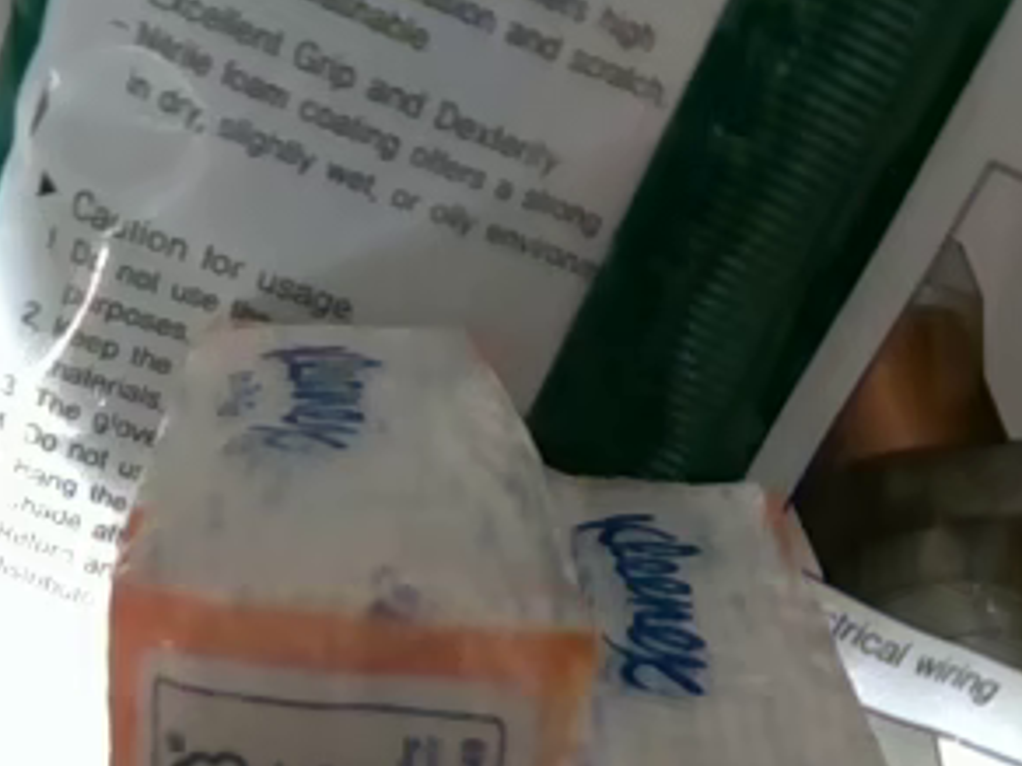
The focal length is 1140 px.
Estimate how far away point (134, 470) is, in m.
0.10
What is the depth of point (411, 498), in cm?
7.1
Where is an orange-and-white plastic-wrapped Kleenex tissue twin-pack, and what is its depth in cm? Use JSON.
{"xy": [351, 645], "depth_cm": 5.9}
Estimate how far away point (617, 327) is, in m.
0.10
